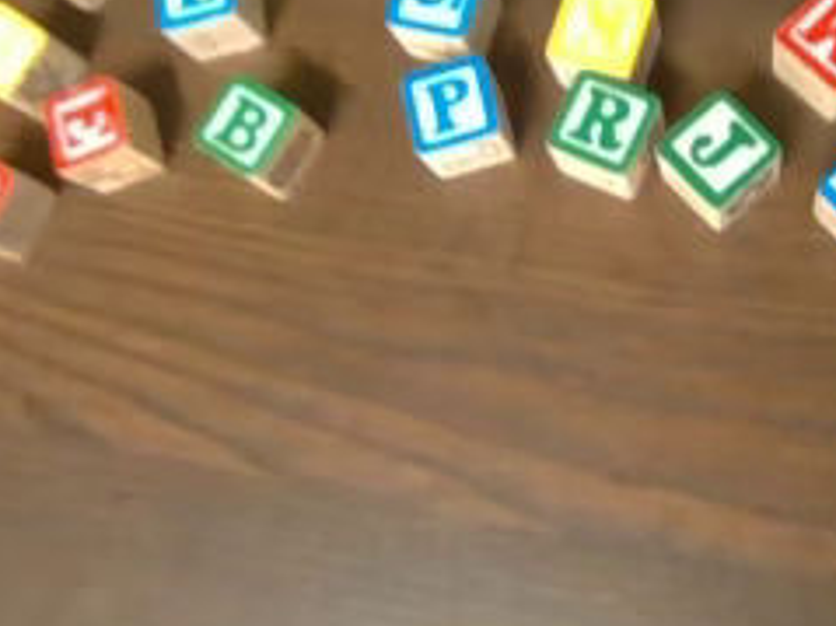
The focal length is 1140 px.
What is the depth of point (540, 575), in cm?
37.8
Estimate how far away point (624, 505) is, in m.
0.377
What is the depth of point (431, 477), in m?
0.393
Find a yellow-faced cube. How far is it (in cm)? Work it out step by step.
Position in the image: (606, 15)
Endpoints: (553, 24), (654, 50)
Span in the image = √((654 - 553)² + (50 - 24)²) = 104 px
Actual span ≈ 3.5 cm
Distance from the camera = focal length · actual span / span in the image = 1140 · 3.5 / 104 = 38.4 cm
